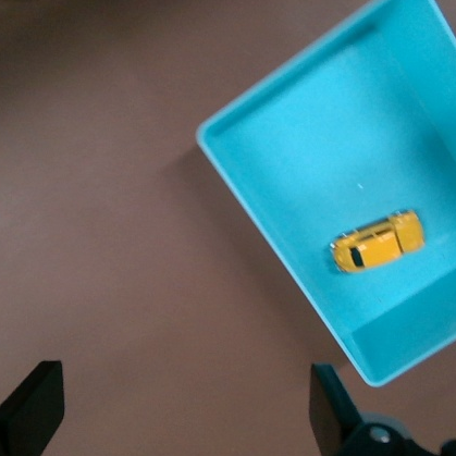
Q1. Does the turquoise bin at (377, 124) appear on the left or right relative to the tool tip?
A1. right

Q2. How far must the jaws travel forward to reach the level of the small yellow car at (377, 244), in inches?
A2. about 12.5 inches

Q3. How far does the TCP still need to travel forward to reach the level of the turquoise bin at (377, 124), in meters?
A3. about 0.343 meters

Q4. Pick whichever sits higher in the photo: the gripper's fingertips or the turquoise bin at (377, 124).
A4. the turquoise bin at (377, 124)

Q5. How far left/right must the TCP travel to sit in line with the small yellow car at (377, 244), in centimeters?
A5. right by 19.5 centimeters

